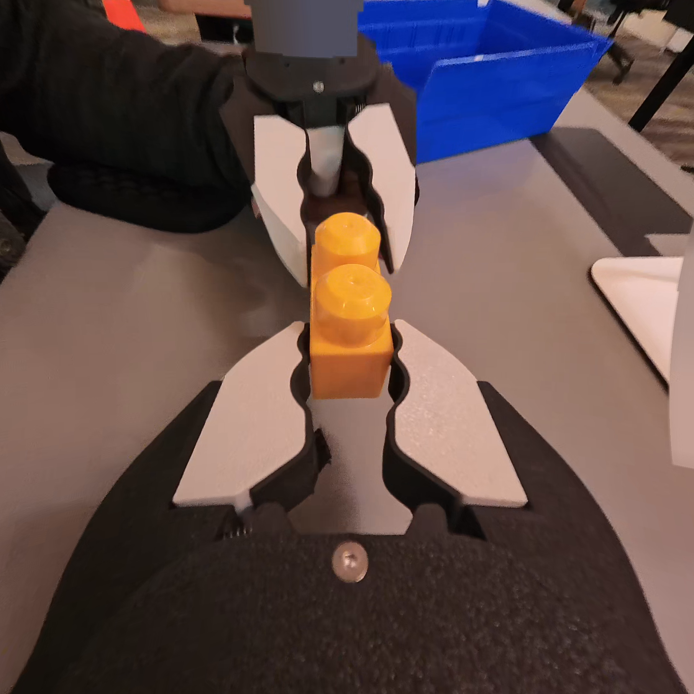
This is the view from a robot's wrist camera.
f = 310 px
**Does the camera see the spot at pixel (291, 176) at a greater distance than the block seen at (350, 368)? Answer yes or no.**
yes

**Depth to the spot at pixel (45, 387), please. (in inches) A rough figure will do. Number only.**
8

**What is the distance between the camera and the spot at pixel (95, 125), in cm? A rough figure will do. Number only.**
26

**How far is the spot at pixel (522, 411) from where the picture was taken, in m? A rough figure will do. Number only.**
0.21

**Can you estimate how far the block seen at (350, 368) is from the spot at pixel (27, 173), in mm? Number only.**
426

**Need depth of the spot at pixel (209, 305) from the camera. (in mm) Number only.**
244

